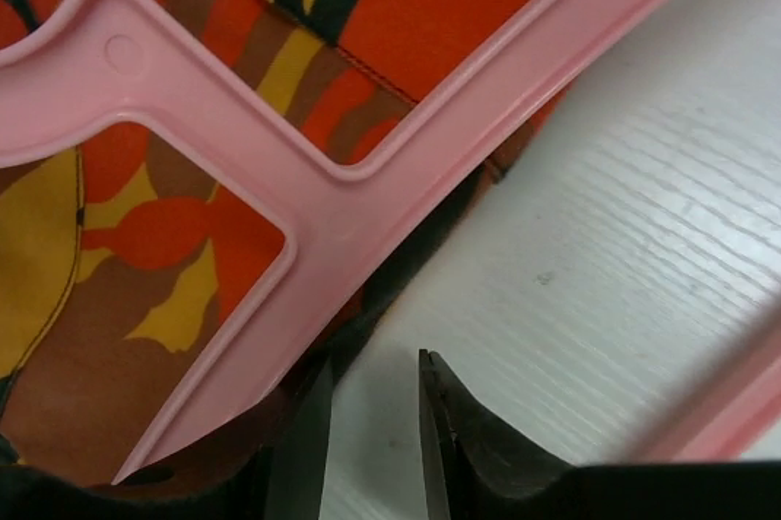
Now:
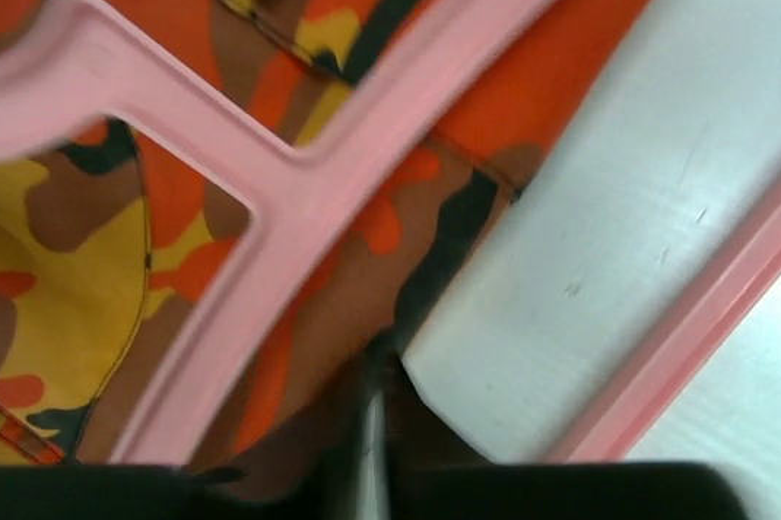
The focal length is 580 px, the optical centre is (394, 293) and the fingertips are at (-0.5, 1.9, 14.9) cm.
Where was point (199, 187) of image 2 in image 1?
[142, 139]
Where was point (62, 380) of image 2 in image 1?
out of view
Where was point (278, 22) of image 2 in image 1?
out of view
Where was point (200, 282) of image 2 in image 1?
[145, 246]
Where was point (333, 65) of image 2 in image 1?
[299, 8]
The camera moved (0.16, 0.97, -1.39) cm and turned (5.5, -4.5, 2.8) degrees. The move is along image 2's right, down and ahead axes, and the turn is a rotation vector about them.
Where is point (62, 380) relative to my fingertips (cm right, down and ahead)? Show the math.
Same point in image 1: out of view, so can't triangulate
Estimated depth ≈ 19.1 cm
Right of the camera ≈ -11.1 cm
Down from the camera ≈ 2.9 cm
Offset = (right, down, depth) − fingertips = (-11.1, 2.9, 19.1) − (-0.5, 1.9, 14.9) = (-10.6, 1.0, 4.2) cm
Would closing now pinch that exact spot? no
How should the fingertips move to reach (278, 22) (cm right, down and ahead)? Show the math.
Same point in image 1: out of view, so can't triangulate
Estimated depth ≈ 18.2 cm
Right of the camera = (x − centre x) × depth / focal length = (278 − 394) × 18.2 / 580 = -3.6 cm
Down from the camera = (y − centre y) × depth / focal length = (22 − 293) × 18.2 / 580 = -8.5 cm
Offset = (right, down, depth) − fingertips = (-3.6, -8.5, 18.2) − (-0.5, 1.9, 14.9) = (-3.1, -10.4, 3.3) cm
Would closing now pinch that exact spot? no
